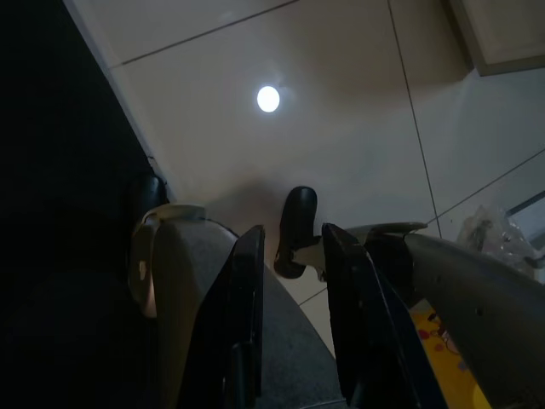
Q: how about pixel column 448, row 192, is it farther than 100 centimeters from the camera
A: No
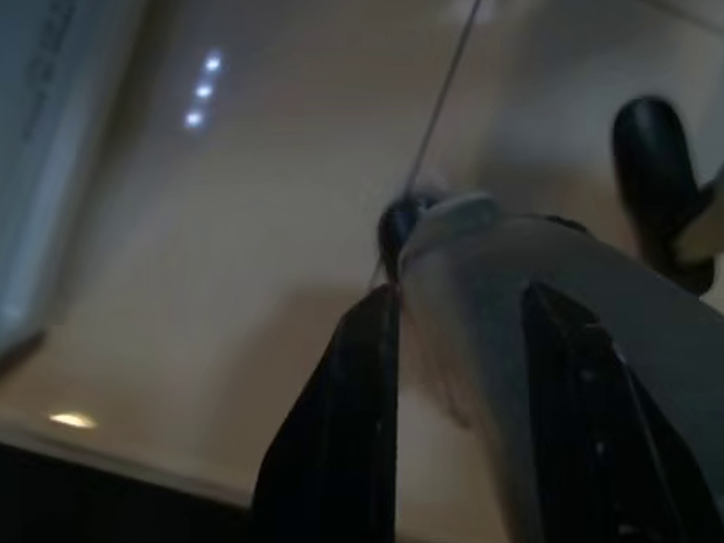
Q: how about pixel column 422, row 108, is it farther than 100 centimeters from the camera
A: No
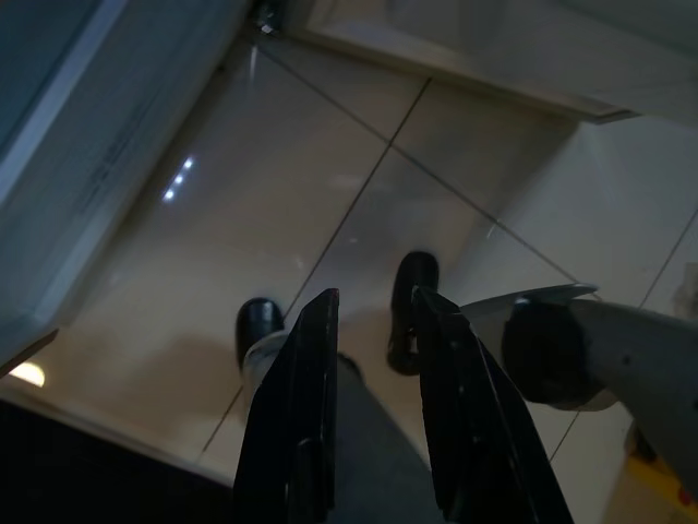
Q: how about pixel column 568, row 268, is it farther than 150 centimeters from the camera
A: No
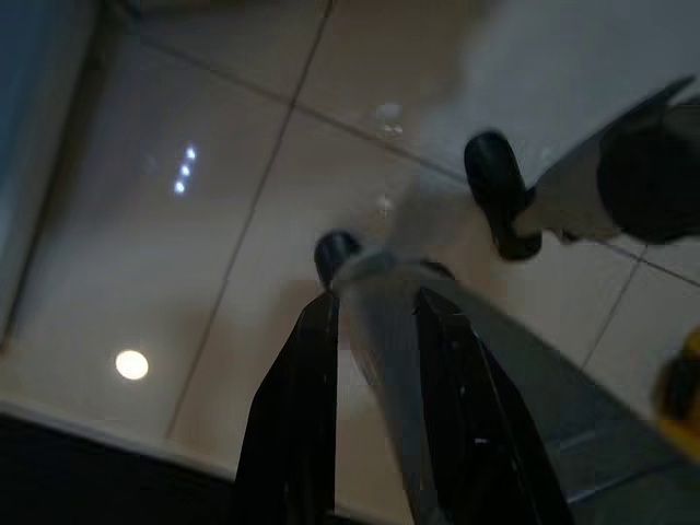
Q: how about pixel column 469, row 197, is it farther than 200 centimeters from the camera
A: No
